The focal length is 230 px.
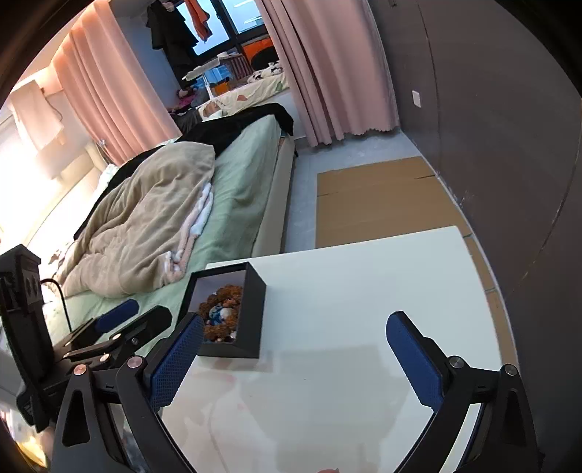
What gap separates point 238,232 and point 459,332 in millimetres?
535

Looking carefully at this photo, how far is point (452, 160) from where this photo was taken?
776 mm

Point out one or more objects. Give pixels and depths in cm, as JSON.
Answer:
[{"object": "box", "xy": [251, 314], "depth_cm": 26.6}]

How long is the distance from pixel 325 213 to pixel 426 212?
484mm

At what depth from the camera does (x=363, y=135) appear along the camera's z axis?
61.35 inches

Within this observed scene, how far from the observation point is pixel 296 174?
1.457 m

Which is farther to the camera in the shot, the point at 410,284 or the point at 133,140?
the point at 133,140

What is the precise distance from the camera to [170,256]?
16.87 inches

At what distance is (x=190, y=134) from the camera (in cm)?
108.1

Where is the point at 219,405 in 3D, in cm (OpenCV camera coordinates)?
(-9.2, 21.2, 21.8)

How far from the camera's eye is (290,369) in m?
0.231

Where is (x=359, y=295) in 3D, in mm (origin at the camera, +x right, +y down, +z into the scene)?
(86, 74, 268)

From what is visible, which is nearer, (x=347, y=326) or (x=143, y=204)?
(x=347, y=326)

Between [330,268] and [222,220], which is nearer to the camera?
[330,268]

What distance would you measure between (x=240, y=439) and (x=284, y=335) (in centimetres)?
15.1

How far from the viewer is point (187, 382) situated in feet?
0.822

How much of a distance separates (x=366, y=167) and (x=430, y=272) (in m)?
1.131

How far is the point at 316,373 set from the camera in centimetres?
21.8
